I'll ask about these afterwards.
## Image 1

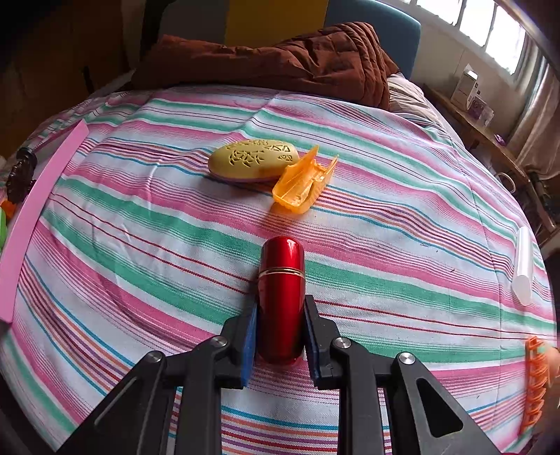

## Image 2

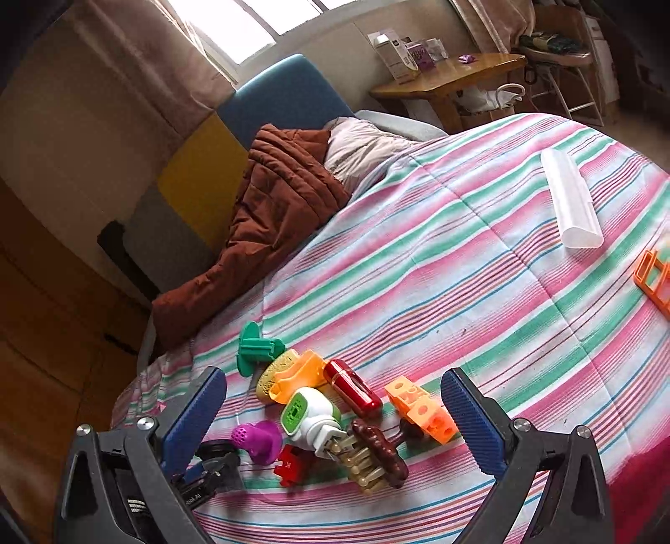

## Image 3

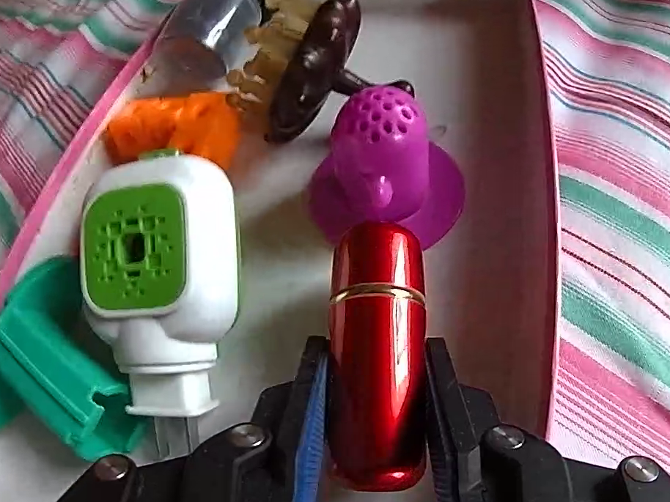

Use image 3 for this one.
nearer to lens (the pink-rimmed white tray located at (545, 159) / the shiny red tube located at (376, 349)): the shiny red tube
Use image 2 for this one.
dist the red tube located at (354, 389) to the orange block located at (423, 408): 8 centimetres
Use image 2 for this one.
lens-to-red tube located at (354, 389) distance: 22 centimetres
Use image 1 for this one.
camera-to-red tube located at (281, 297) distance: 10 centimetres
